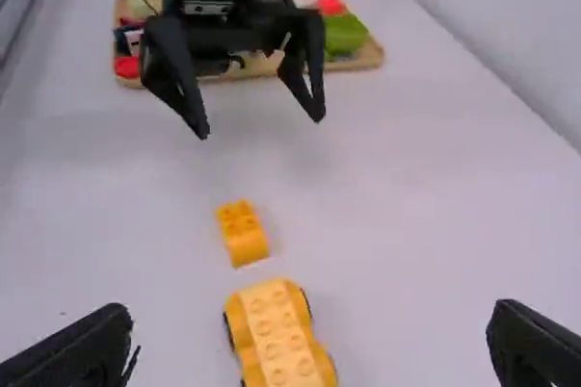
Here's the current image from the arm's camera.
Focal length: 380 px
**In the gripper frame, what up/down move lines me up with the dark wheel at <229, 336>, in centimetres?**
Down by 13.7 cm

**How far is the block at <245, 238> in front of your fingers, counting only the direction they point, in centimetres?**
19.2 cm

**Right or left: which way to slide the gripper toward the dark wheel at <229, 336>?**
Left

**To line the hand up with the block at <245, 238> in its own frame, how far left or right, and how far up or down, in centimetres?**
Left by 5.5 cm and down by 10.4 cm

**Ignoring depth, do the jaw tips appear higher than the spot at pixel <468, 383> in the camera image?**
Yes

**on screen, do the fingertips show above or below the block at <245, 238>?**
Below

